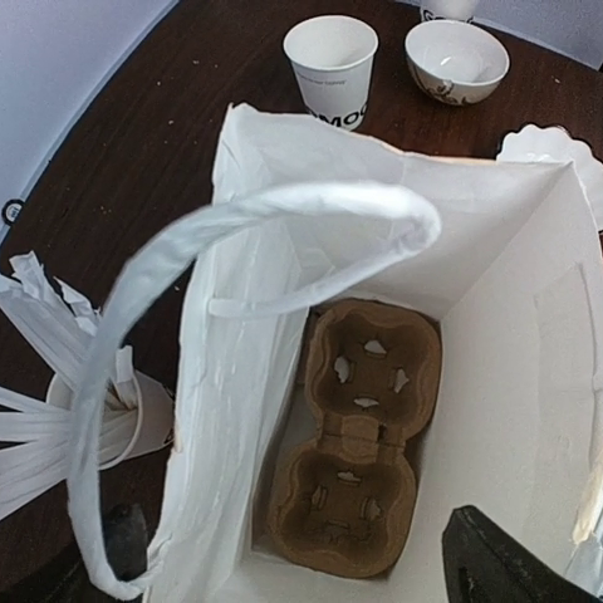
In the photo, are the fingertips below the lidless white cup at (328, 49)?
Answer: yes
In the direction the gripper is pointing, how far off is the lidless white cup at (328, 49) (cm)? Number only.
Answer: 38.3
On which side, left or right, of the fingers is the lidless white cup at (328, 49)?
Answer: right
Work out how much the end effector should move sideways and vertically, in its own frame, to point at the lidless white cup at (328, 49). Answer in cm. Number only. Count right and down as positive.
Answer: (3.2, -17.8)
